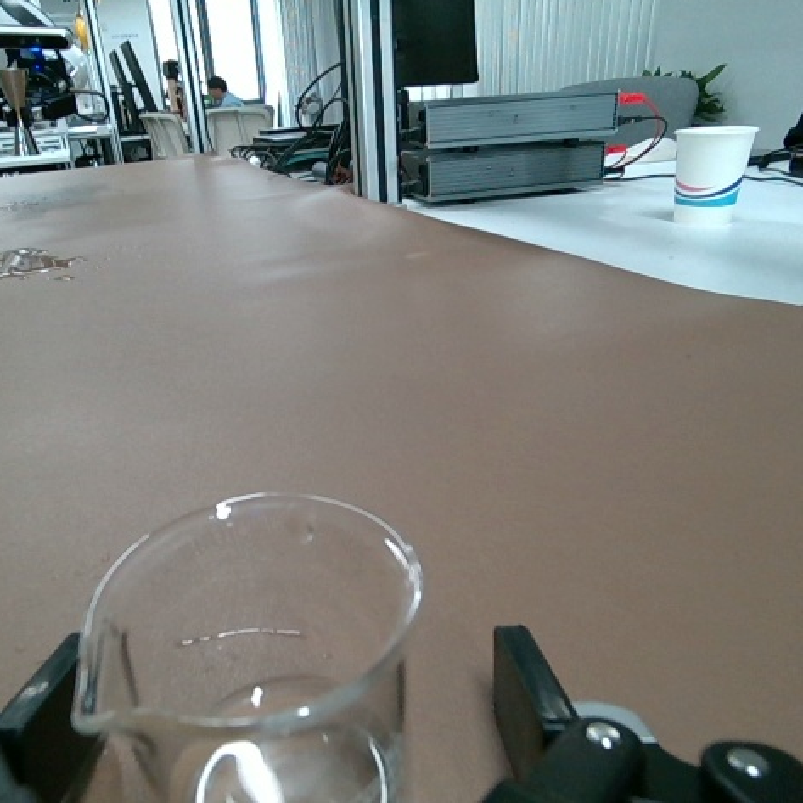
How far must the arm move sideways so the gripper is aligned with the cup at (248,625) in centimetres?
Left 1.5 centimetres.
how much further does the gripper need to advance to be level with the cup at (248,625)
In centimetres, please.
1.3 centimetres.
